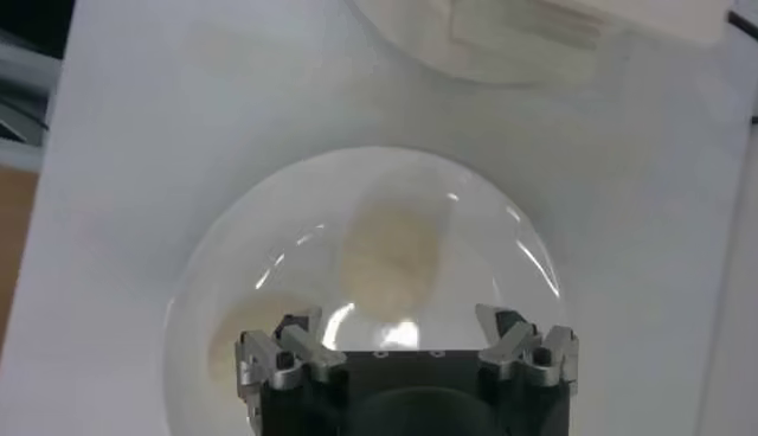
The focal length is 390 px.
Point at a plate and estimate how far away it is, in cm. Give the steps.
Pixel: (269, 255)
Edge pixels: (164, 336), (520, 212)
Apparent span = √((520 − 164)² + (336 − 212)²) = 377 px
True span ≈ 27.8 cm
Distance from the camera = focal length × true span / apparent span = 390 × 27.8 / 377 = 28.8 cm
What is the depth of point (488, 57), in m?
0.315
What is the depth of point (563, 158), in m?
0.322
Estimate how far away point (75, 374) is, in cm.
27.1
